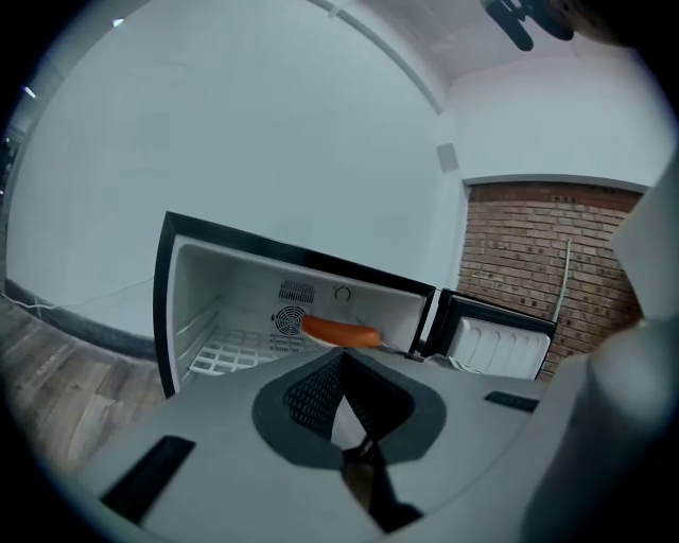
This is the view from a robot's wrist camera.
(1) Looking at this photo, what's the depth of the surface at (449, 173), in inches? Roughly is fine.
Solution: 41
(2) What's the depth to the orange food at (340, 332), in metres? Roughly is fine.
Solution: 0.30
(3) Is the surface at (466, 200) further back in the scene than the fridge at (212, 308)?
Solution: Yes.
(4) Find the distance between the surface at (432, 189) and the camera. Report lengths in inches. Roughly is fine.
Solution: 39
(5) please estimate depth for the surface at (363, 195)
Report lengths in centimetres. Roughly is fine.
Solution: 67
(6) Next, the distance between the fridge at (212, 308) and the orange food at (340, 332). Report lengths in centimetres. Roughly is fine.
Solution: 28
